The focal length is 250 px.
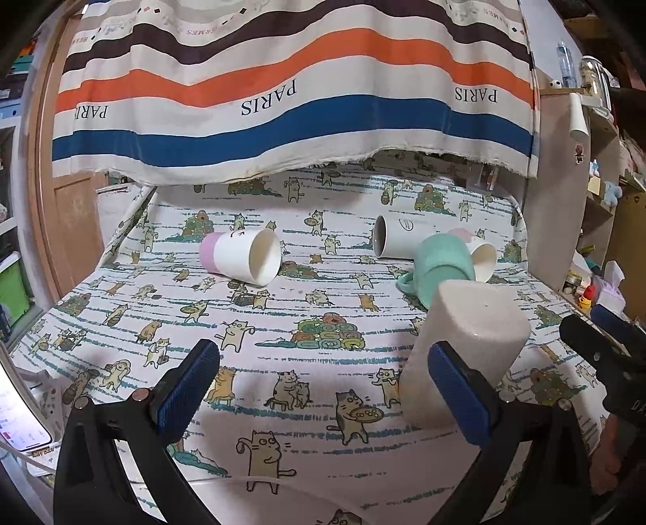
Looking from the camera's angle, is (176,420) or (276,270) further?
(276,270)

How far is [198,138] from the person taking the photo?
1.224 ft

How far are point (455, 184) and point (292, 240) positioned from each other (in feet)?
1.477

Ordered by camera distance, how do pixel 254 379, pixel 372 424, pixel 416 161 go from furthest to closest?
pixel 416 161
pixel 254 379
pixel 372 424

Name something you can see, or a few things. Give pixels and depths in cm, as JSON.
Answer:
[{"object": "table", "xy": [283, 323], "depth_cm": 27.1}, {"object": "mint green mug", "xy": [442, 269], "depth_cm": 26.5}, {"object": "striped curtain", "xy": [283, 89], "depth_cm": 34.9}, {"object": "beige speckled cup", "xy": [468, 347], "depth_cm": 11.5}]

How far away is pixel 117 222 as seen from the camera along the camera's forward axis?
44.8cm

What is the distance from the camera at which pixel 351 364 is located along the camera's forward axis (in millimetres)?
219

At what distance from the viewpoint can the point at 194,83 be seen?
1.146ft

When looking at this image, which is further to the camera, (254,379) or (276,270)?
(276,270)

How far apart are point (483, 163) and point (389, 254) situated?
1.107 feet

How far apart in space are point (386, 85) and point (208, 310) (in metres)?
0.480

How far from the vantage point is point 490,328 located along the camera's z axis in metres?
0.114

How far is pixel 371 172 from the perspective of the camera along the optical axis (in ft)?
1.681

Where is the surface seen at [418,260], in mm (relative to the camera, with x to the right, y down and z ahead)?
(125, -13, 306)

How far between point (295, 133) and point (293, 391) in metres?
0.356

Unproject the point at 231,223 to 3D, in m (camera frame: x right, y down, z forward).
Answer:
(-0.183, -0.094, 0.475)

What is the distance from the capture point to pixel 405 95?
367 millimetres

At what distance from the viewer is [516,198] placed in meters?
0.508
